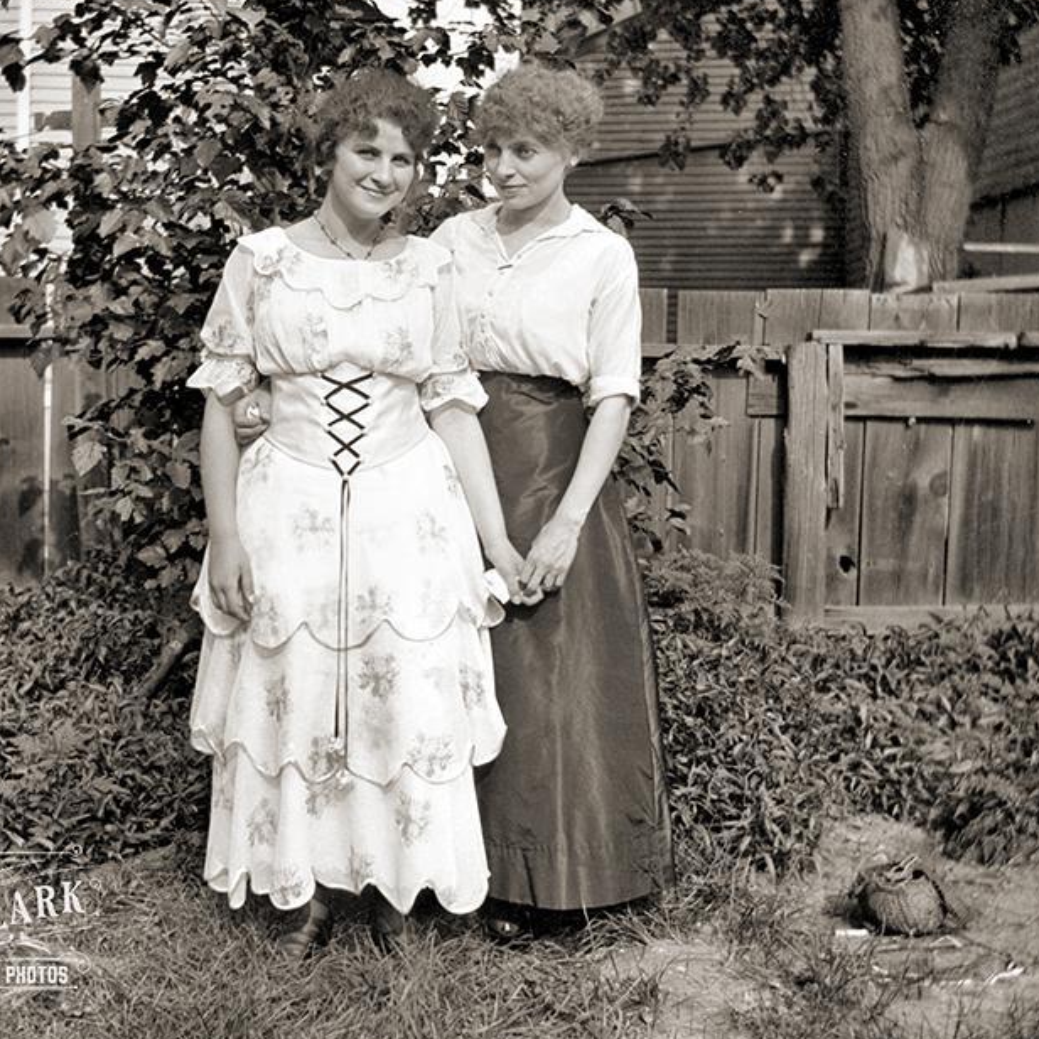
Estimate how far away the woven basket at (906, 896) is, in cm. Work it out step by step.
Edge pixels: (854, 914), (962, 914)
Physical span ≈ 27.9 cm
Span in pixels = 962 − 854 = 108 px
Focal length ≈ 1400 px
Distance from the camera = focal length × physical span / span in pixels = 1400 × 27.9 / 108 = 361.7 cm
